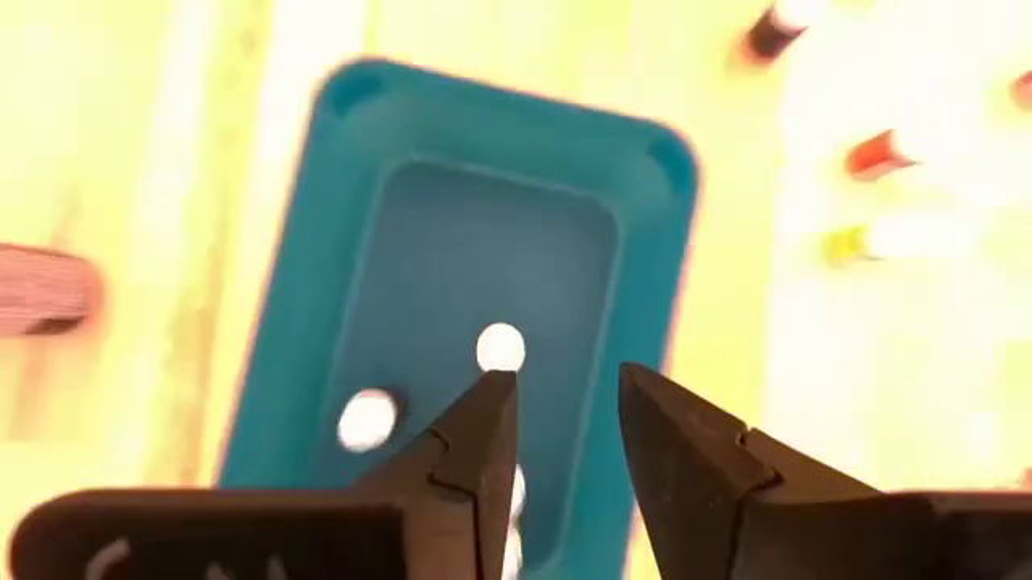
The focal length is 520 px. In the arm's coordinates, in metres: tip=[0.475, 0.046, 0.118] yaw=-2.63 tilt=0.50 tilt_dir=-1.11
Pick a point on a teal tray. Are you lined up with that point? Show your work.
Teal tray: at (492, 203)
Spot straight below the gripper: (535, 373)
Offset right in the image ~ -0.018 m
Offset up in the image ~ 0.073 m
Image right, in the arm's axes = (cos(yaw), sin(yaw)) = (cos(-2.63), sin(-2.63)) = (-0.872, -0.490)
Image up, in the arm's axes = (-sin(yaw), cos(yaw)) = (0.490, -0.872)
Move = offset right * image right + offset up * image up = -0.018 * (-0.872, -0.490) + 0.073 * (0.490, -0.872) = (0.051, -0.055) m
New position = tip + move = (0.475, 0.046) + (0.051, -0.055) = (0.526, -0.009) m
Length of the move = sqrt(0.051**2 + (-0.055)**2) = 0.075 m
Lined up (within 0.02 m)? 0.075 >= 0.02, so no
